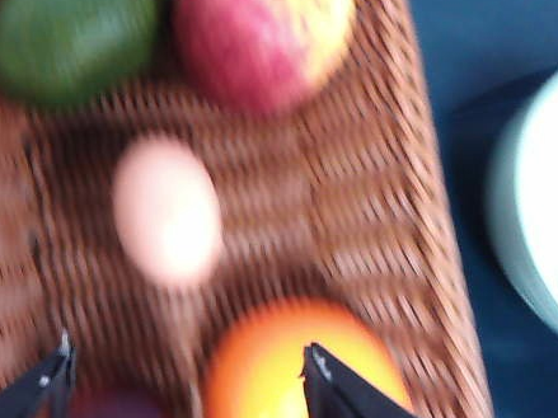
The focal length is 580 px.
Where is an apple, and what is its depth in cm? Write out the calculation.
Position in the image: (263, 12)
Opposite edges: (174, 17), (352, 17)
Size in the image = 352 - 174 = 178 px
Physical size ≈ 6.9 cm
Distance = focal length × physical size / size in the image = 580 × 6.9 / 178 = 22.5 cm
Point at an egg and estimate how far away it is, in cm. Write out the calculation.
Position in the image: (165, 198)
Opposite edges: (161, 138), (172, 287)
Size in the image = √((172 - 161)² + (287 - 138)²) = 149 px
Physical size ≈ 6.2 cm
Distance = focal length × physical size / size in the image = 580 × 6.2 / 149 = 24.1 cm
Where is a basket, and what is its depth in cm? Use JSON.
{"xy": [332, 192], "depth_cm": 26.6}
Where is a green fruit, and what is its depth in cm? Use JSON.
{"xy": [71, 28], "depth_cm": 21.5}
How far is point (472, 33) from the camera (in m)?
0.316
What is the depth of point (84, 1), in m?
0.216
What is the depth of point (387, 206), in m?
0.242
